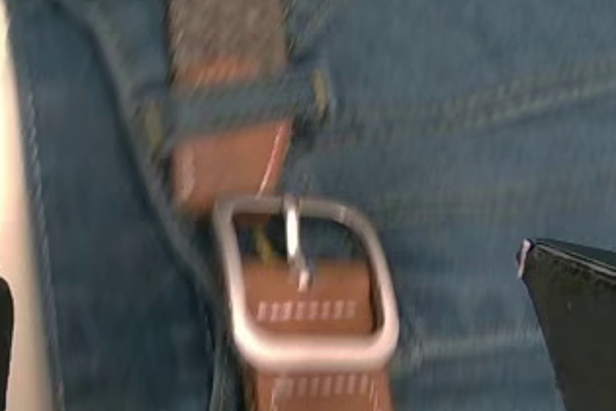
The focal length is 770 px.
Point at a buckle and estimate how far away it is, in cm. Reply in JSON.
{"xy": [268, 351], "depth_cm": 14.2}
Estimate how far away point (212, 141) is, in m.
0.177
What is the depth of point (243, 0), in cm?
19.3
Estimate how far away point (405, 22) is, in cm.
21.4
